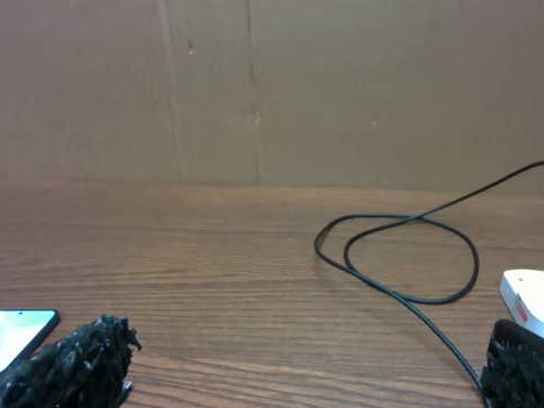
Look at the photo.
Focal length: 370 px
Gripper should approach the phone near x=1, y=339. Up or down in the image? down
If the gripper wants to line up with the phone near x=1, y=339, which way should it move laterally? left
